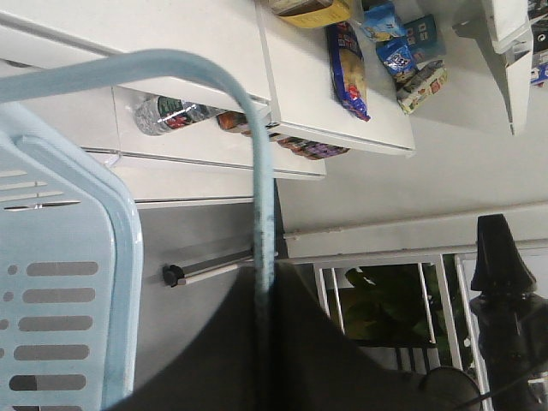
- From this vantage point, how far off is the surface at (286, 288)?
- 99 millimetres
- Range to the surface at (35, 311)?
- 269 millimetres
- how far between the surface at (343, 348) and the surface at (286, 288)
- 27 millimetres
